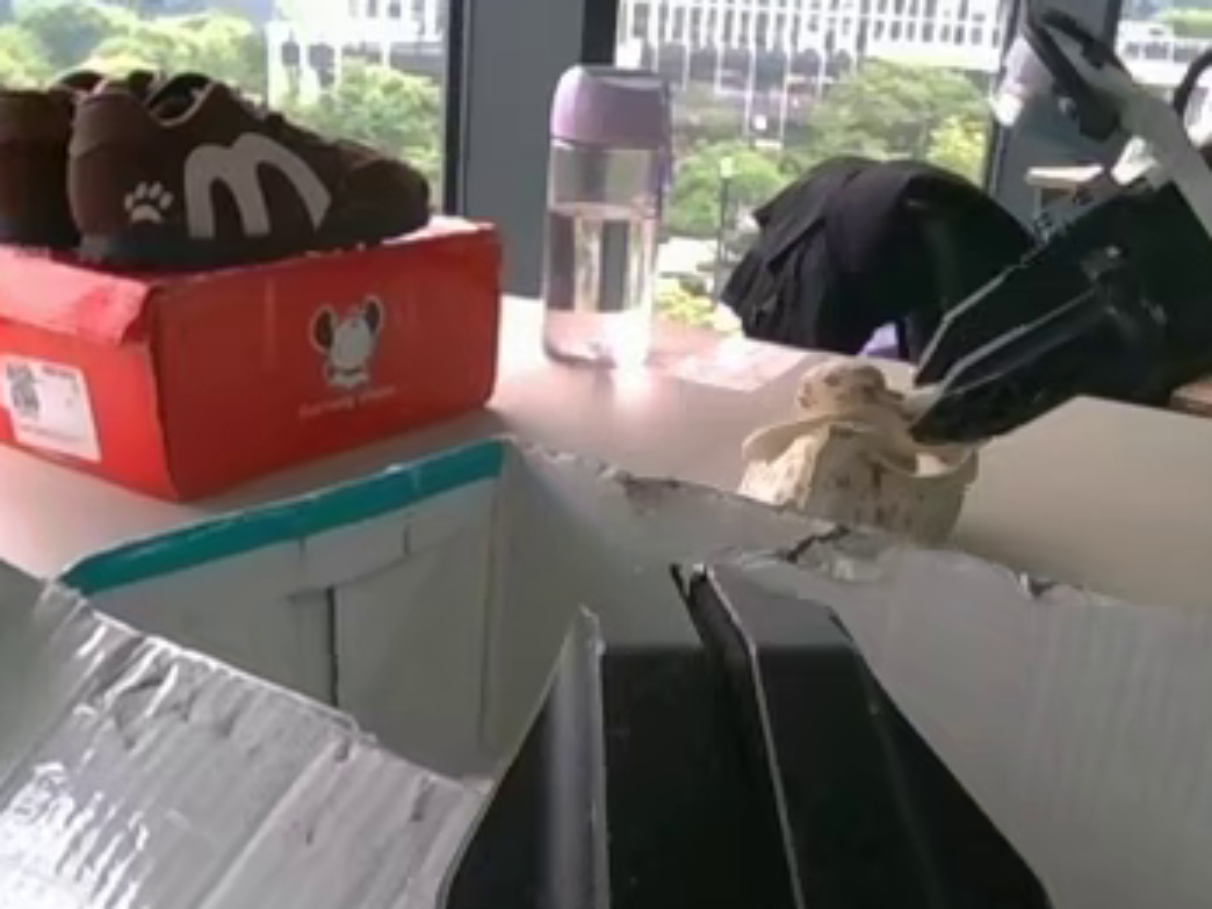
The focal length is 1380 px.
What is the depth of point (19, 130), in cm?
54.3
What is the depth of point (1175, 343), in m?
0.42
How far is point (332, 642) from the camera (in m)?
0.30
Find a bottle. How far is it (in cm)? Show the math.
Position in the image: (604, 214)
Edge pixels: (549, 213), (660, 218)
Apparent size = √((660 - 549)² + (218 - 213)²) = 111 px
Real size ≈ 6.1 cm
Distance = focal length × real size / apparent size = 1380 × 6.1 / 111 = 75.8 cm
